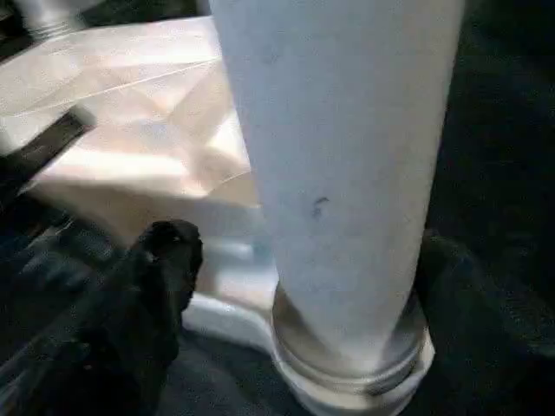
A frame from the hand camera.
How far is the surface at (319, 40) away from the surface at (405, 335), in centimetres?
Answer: around 7.2cm
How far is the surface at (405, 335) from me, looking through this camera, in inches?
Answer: around 3.3in
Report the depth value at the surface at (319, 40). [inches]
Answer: around 1.7in
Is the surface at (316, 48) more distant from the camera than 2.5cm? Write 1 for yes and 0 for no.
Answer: 1
